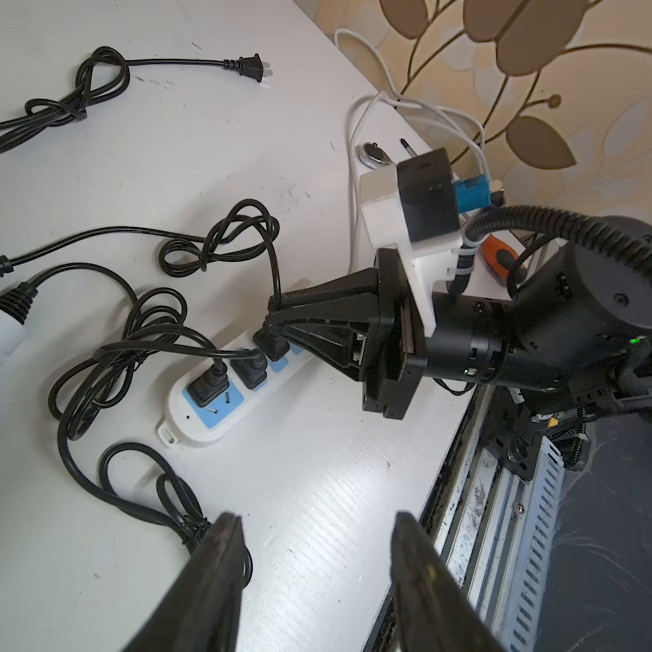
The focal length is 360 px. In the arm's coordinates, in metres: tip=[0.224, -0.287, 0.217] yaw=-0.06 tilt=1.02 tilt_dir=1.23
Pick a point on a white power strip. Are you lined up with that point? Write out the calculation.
White power strip: at (194, 424)
Spot straight below the gripper: (199, 533)
Error right in the image ≈ -0.016 m
Error up in the image ≈ 0.065 m
Image right, in the arm's axes = (cos(yaw), sin(yaw)) = (cos(-0.06), sin(-0.06)) = (0.998, -0.060)
Image up, in the arm's axes = (-sin(yaw), cos(yaw)) = (0.060, 0.998)
Move = error right * image right + error up * image up = -0.016 * (0.998, -0.060) + 0.065 * (0.060, 0.998) = (-0.012, 0.066) m
New position = tip + move = (0.224, -0.287) + (-0.012, 0.066) = (0.212, -0.221) m
Distance to move = sqrt((-0.012)^2 + 0.066^2) = 0.067 m
Lined up (within 0.02 m)? 0.067 >= 0.02, so no
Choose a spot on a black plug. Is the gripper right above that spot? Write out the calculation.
Black plug: at (208, 386)
Spot straight below the gripper: (199, 533)
Error right in the image ≈ -0.011 m, ignoring height (the point only appears right of the landing spot because of the viewpoint)
Error up in the image ≈ 0.090 m
Image right, in the arm's axes = (cos(yaw), sin(yaw)) = (cos(-0.06), sin(-0.06)) = (0.998, -0.060)
Image up, in the arm's axes = (-sin(yaw), cos(yaw)) = (0.060, 0.998)
Move = error right * image right + error up * image up = -0.011 * (0.998, -0.060) + 0.090 * (0.060, 0.998) = (-0.006, 0.090) m
New position = tip + move = (0.224, -0.287) + (-0.006, 0.090) = (0.218, -0.197) m
Distance to move = sqrt((-0.006)^2 + 0.090^2) = 0.090 m
Lined up (within 0.02 m)? 0.090 >= 0.02, so no
